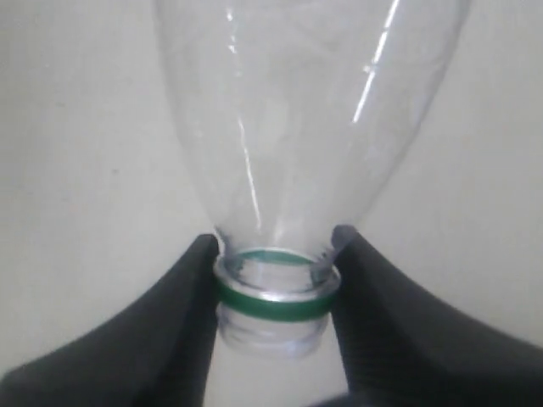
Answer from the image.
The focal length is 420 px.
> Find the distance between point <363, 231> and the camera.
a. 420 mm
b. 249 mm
b.
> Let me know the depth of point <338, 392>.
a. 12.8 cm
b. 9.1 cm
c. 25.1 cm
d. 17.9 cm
c.
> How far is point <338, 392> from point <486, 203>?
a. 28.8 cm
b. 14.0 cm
b.
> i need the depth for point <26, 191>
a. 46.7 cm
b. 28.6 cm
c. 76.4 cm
b.
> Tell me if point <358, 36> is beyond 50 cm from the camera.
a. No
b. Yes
a.
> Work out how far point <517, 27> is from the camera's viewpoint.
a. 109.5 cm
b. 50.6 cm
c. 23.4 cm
c.
